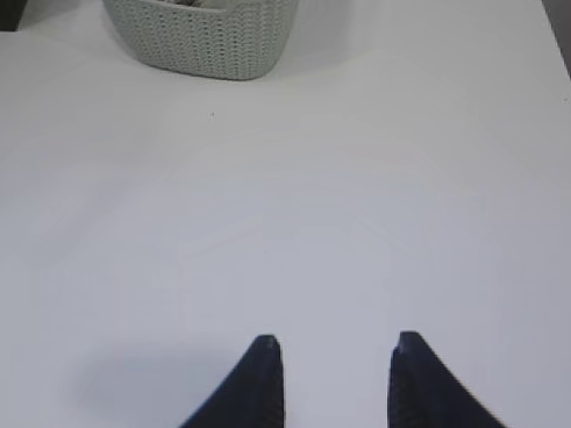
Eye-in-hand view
The basket at (233, 36), relative to the gripper: left side or right side?
left

How far into the scene is the basket at (233, 36), counting from the camera? Measure in centimetres.
42.9 centimeters

